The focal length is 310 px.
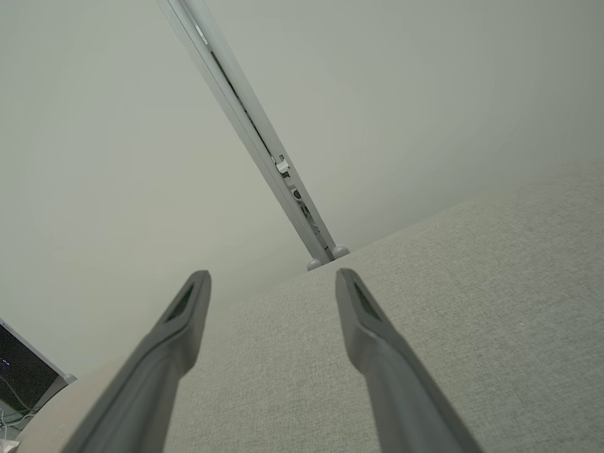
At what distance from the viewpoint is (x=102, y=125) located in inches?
25.90

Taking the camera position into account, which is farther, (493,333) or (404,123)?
(404,123)

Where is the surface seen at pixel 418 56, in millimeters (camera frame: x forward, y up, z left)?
(623, 314, -214)

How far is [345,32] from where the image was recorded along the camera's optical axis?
23.96 inches

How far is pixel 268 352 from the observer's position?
342 millimetres

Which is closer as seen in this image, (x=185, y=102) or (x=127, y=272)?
(x=185, y=102)

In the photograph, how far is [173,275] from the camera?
31.67 inches

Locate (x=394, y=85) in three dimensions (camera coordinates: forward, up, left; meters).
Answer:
(0.643, 0.272, -0.176)

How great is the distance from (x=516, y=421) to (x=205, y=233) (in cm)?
68.8

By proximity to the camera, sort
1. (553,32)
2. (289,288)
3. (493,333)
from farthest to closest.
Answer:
(553,32)
(289,288)
(493,333)

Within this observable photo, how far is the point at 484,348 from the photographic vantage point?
240 millimetres

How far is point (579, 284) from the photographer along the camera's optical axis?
25.4cm

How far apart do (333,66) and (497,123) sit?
1.137 ft

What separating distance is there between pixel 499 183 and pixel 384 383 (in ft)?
2.516

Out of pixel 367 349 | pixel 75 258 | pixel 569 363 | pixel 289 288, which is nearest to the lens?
pixel 367 349

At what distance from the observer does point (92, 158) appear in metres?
0.684

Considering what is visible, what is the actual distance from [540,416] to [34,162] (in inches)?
38.02

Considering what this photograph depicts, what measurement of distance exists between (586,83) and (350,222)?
0.511m

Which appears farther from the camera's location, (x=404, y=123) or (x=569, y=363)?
(x=404, y=123)

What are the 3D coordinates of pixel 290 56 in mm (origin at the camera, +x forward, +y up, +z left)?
(623, 327, 24)

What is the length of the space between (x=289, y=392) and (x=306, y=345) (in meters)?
0.055

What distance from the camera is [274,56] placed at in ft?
2.047

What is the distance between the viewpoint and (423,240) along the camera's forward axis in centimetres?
41.1
